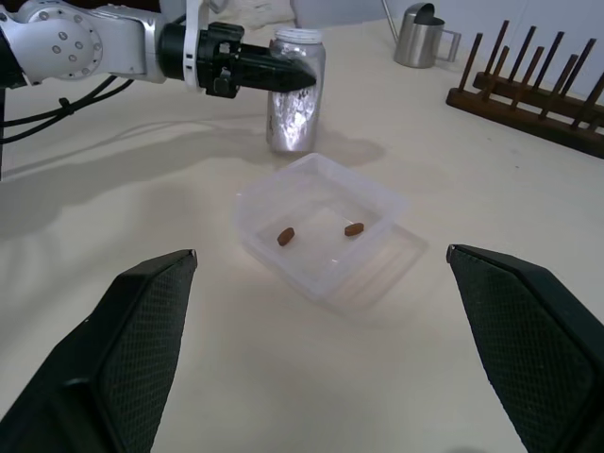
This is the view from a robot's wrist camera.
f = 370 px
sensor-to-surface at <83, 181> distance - 350 mm
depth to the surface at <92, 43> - 303 mm
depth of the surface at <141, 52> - 319 mm
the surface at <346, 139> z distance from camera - 430 mm
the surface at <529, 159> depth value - 419 mm
